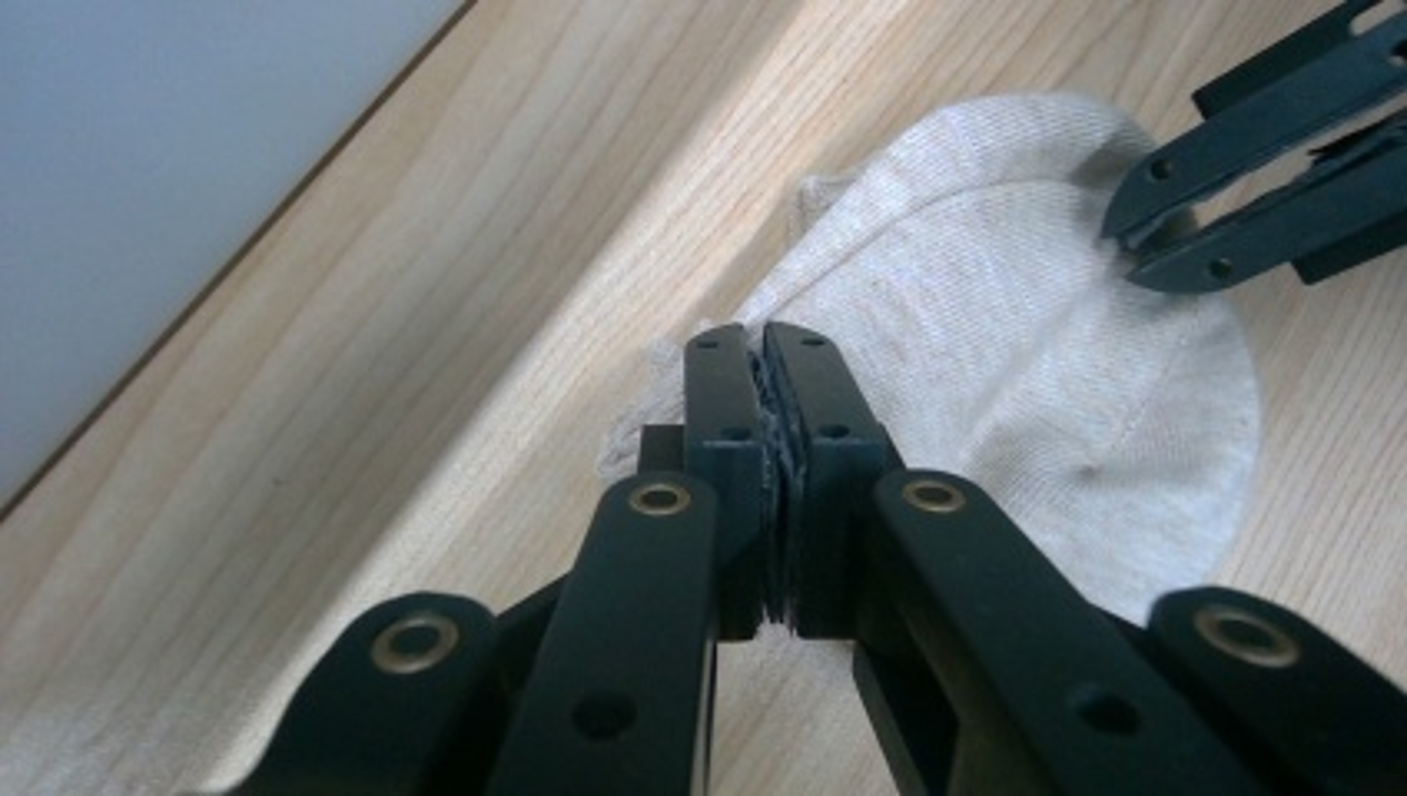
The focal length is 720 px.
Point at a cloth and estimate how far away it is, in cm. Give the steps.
Location: (1056, 383)
Opposite edges: (866, 165), (1247, 481)
Size in the image = sqrt((1247 - 866)**2 + (481 - 165)**2) = 495 px
Physical size ~ 7.2 cm
Distance from the camera = focal length * physical size / size in the image = 720 * 7.2 / 495 = 10.5 cm
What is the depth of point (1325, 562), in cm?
13.4
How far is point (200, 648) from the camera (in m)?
0.105
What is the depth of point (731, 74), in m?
0.131
